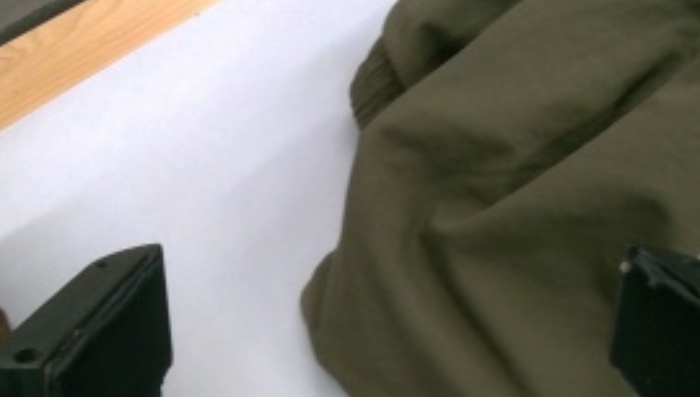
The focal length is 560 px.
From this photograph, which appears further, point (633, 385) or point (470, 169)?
point (470, 169)

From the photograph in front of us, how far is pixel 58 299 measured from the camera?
75 millimetres

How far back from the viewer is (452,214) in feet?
0.714

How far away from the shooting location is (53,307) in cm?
7.3

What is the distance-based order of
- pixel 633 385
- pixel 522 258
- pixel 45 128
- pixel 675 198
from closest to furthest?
pixel 633 385 → pixel 675 198 → pixel 522 258 → pixel 45 128

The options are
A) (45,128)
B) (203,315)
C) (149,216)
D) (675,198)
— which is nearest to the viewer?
(675,198)

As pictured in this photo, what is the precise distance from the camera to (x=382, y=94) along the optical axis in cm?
30.1

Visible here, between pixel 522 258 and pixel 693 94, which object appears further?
pixel 522 258

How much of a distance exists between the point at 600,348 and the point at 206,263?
19.5 cm

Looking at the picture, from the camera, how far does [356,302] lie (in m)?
0.228

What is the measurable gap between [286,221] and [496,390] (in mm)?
153

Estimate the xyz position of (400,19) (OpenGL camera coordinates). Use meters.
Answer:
(0.024, 0.086, -0.278)

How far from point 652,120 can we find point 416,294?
98mm

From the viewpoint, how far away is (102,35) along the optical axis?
419 millimetres

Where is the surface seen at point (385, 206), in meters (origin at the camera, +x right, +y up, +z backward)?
(0.014, -0.003, -0.223)

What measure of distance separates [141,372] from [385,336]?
151 mm

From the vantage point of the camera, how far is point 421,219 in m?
0.222

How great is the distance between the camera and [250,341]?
275mm

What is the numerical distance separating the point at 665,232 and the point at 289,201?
202 millimetres

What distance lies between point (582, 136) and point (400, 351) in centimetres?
10.5

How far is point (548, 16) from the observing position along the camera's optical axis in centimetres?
22.0

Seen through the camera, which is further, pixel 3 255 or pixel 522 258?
pixel 3 255

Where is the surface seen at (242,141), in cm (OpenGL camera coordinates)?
(-6.6, 3.4, -34.4)
